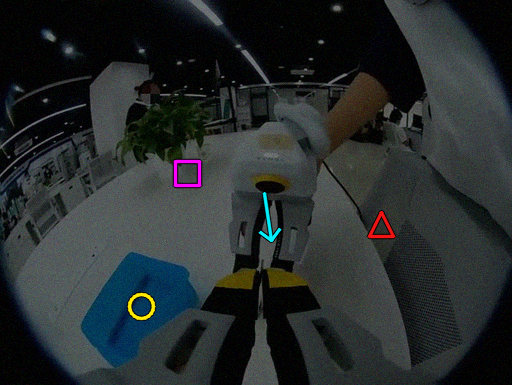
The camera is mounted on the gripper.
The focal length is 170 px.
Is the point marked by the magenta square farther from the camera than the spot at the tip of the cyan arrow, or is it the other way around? The point marked by the magenta square
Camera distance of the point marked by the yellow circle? 6 in
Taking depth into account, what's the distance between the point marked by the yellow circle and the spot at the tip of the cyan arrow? 10 in
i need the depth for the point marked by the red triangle 11 in
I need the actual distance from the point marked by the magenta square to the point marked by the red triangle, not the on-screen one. 26 in
